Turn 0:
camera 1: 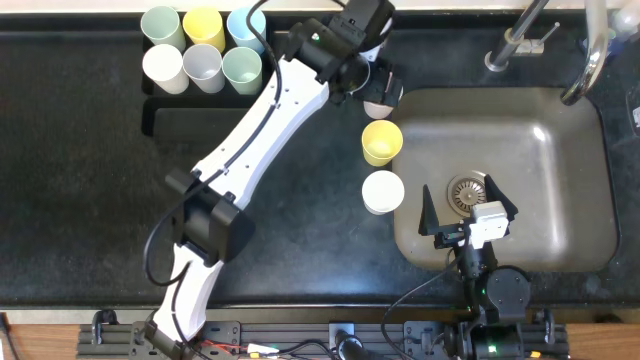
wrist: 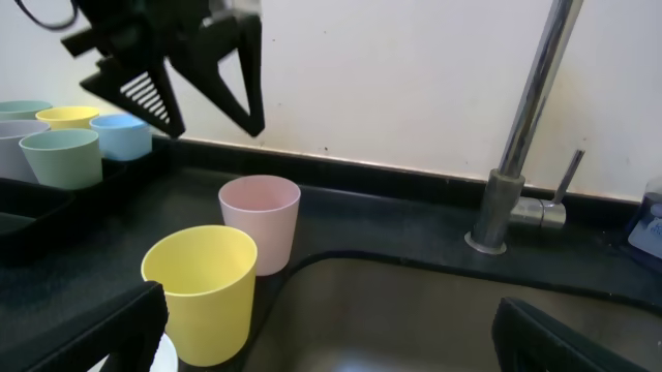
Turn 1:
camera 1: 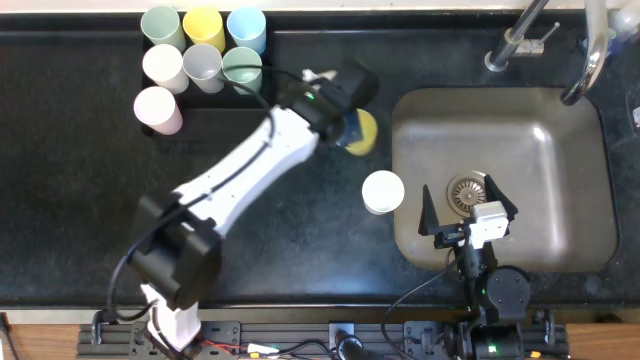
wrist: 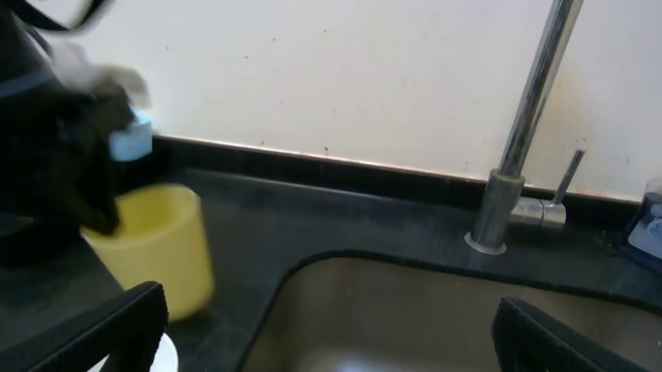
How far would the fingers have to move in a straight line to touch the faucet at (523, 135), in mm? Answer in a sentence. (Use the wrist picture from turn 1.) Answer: The distance from the fingertips to the faucet at (523, 135) is 348 millimetres.
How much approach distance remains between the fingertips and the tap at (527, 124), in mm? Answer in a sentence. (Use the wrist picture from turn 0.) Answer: The along-axis distance from the fingertips to the tap at (527, 124) works out to 280 millimetres.
